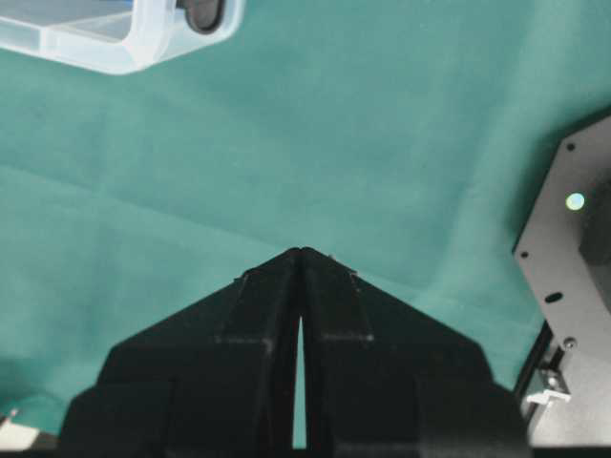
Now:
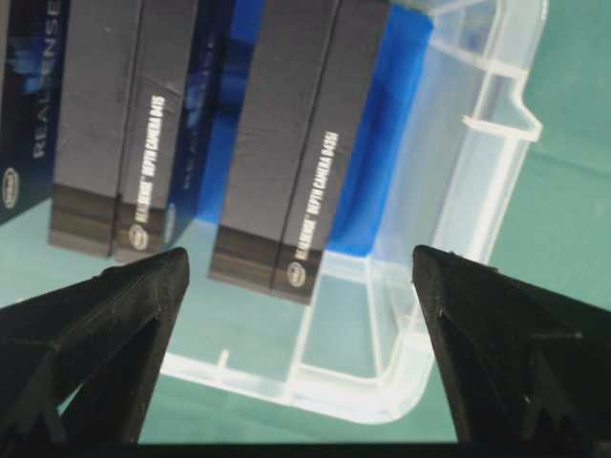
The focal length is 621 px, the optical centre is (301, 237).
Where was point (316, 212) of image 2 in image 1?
out of view
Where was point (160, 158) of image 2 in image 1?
out of view
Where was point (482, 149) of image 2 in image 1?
out of view
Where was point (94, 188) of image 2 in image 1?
out of view
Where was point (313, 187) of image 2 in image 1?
out of view
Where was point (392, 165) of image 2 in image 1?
out of view
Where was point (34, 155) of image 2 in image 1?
out of view
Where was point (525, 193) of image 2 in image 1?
out of view
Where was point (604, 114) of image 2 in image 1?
out of view
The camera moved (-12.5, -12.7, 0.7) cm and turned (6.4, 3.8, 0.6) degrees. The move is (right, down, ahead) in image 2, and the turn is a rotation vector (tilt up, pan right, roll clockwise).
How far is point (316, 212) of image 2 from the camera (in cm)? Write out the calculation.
Match in image 1: out of view, so can't triangulate
Depth ≈ 28.9 cm
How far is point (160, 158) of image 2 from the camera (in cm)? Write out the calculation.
Match in image 1: out of view, so can't triangulate
Depth ≈ 29.1 cm
